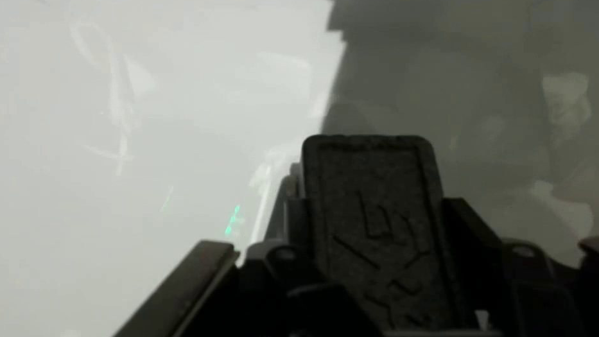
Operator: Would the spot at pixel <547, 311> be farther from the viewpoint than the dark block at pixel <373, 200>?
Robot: No.
